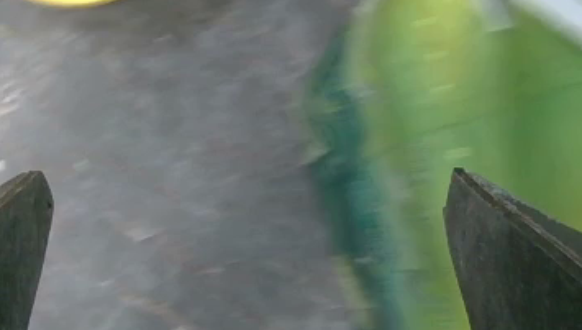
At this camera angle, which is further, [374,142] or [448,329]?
[374,142]

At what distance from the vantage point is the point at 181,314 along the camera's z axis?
0.463 m

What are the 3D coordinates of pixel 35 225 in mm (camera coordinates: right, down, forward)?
(-51, 12, 139)

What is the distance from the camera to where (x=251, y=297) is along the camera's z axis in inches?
18.43

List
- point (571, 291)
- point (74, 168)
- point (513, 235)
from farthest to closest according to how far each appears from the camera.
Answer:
point (74, 168) > point (513, 235) > point (571, 291)

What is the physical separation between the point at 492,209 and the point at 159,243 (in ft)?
1.191

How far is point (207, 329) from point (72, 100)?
0.173m

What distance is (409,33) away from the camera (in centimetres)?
29.1

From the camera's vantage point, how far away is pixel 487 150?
0.888ft

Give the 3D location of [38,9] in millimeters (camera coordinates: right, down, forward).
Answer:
(-171, -105, 462)

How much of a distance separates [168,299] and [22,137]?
14.3 cm

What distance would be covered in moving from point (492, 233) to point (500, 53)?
0.512ft

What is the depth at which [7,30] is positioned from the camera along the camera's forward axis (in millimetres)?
460

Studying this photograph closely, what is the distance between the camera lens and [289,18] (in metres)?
0.479

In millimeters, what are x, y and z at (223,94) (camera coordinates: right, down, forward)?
(-46, -48, 472)

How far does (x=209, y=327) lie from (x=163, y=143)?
123 millimetres

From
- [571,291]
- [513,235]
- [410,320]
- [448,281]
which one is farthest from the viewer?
[410,320]

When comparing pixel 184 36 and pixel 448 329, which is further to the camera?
pixel 184 36

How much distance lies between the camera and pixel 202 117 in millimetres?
470

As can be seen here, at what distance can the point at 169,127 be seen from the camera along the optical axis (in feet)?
1.534

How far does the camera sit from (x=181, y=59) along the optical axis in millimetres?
470

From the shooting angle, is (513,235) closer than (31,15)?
Yes

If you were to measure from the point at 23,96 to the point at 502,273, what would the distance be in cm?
40.5
